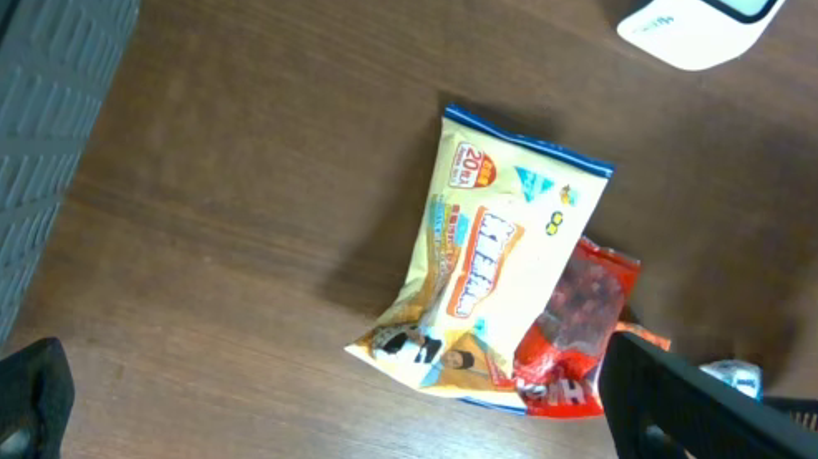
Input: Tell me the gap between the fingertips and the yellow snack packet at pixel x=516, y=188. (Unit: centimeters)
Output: ~35.1 cm
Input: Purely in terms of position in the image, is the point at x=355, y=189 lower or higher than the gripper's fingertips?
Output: higher
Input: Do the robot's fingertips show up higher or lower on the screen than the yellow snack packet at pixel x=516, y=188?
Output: lower
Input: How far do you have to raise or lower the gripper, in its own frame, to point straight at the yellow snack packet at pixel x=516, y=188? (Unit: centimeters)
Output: down by 12.0 cm
